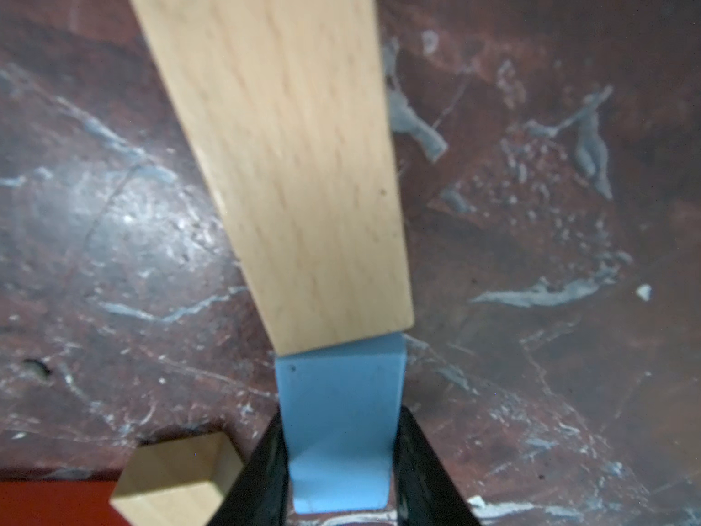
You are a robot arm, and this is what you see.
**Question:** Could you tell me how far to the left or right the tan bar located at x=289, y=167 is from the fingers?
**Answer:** 8 mm to the left.

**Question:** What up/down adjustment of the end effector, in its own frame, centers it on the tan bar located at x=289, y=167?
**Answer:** 77 mm up.

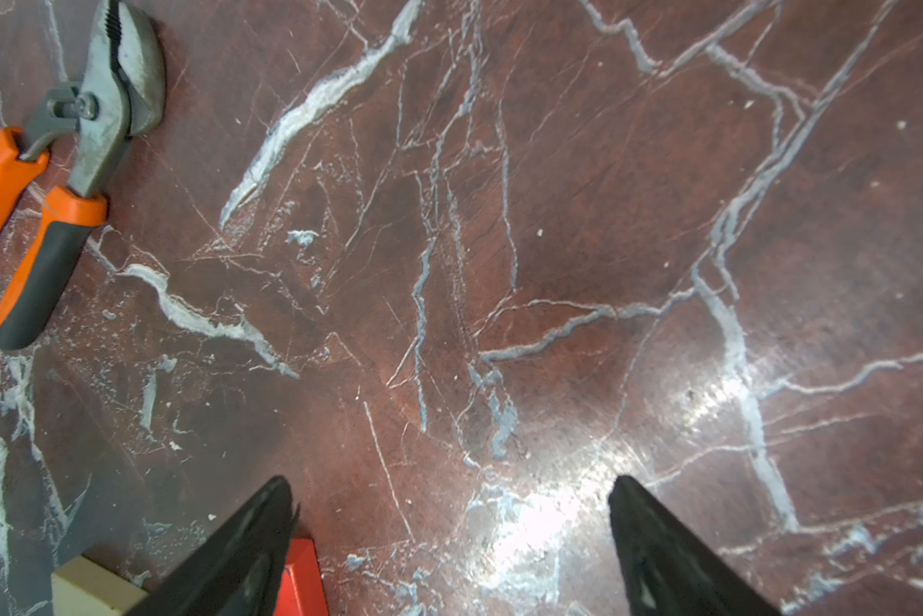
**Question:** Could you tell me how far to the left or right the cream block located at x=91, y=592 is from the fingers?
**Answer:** 211 mm to the left.

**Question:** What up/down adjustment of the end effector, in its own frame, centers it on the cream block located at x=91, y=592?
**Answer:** 157 mm down.

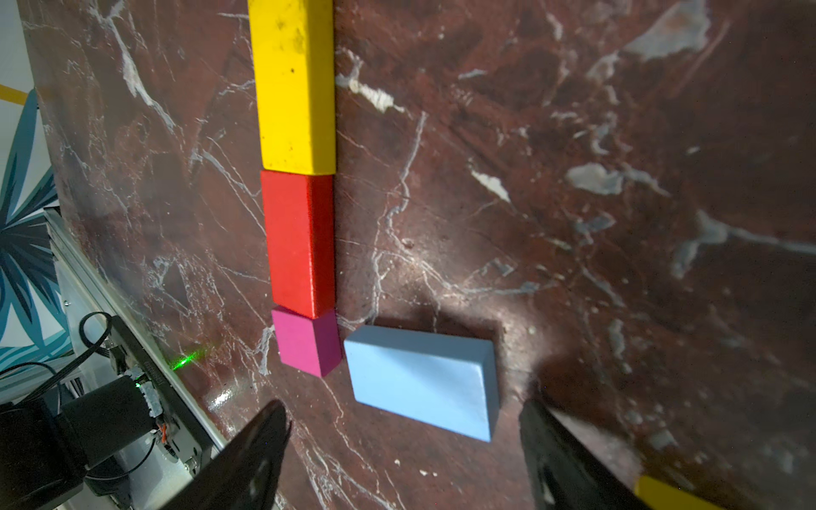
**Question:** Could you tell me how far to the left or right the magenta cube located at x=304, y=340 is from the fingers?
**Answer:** 47 mm to the left.

